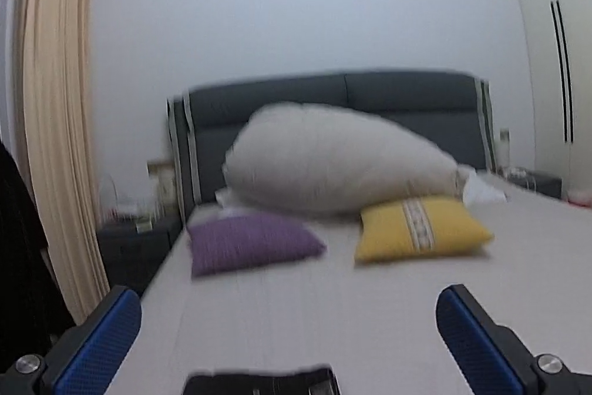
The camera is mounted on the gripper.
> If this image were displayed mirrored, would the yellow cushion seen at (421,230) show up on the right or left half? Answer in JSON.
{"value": "left"}
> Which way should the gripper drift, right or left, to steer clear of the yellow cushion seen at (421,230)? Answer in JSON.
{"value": "left"}
